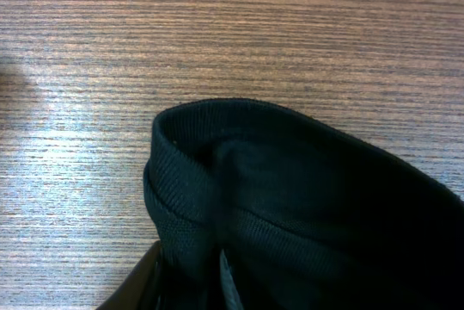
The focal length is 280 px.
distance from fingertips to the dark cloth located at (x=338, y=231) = 0.06 meters
